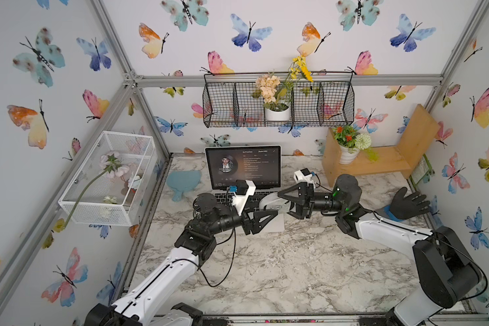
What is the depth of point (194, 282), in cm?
84.9
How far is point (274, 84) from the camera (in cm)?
83.8
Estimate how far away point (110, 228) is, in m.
0.869
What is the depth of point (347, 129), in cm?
97.9
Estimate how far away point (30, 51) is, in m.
0.600
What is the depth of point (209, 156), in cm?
99.9
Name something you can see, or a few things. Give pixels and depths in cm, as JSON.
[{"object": "green artificial plant with flowers", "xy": [348, 136], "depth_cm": 97.6}, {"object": "pink artificial flower with stem", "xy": [110, 165], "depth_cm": 72.4}, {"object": "white ribbed flower pot", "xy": [345, 158], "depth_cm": 105.5}, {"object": "wooden desktop shelf", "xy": [366, 162], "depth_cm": 109.4}, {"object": "white pot with beige flowers", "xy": [275, 94], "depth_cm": 84.9}]
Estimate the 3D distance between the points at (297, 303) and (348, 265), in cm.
22.6
